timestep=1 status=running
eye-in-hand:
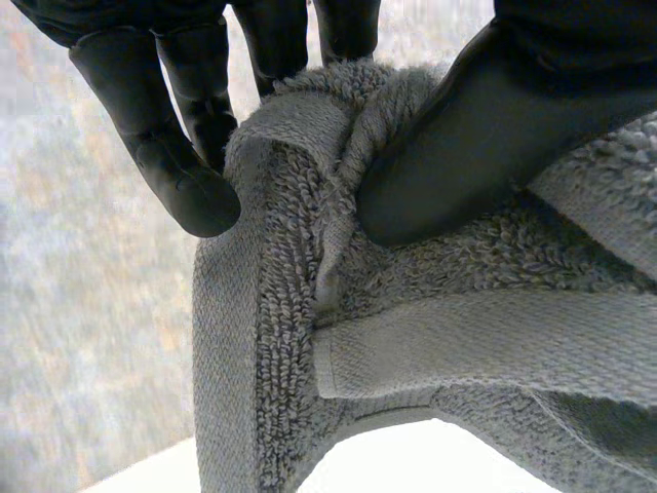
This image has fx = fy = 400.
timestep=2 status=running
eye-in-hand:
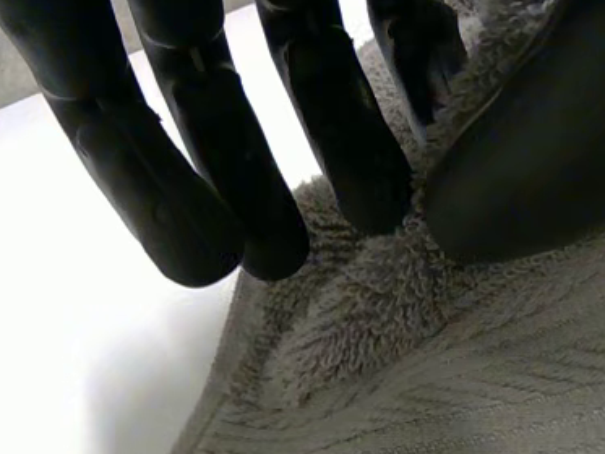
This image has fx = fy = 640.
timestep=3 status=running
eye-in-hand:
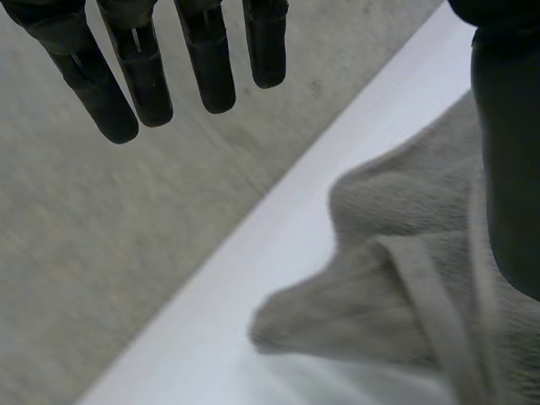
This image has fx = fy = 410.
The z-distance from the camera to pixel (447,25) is 77.7 cm.
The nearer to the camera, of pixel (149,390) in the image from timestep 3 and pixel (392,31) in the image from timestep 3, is pixel (149,390) in the image from timestep 3.
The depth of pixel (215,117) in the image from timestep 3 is 68.5 cm.
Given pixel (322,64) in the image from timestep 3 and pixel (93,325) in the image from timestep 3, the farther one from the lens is pixel (322,64) in the image from timestep 3.
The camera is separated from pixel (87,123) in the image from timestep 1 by 54.5 cm.
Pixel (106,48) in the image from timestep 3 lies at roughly 61.4 cm from the camera.
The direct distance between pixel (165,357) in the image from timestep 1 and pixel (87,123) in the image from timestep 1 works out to 34.3 cm.
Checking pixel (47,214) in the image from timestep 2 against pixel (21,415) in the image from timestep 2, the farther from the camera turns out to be pixel (47,214) in the image from timestep 2.
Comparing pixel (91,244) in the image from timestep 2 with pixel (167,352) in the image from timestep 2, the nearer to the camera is pixel (167,352) in the image from timestep 2.
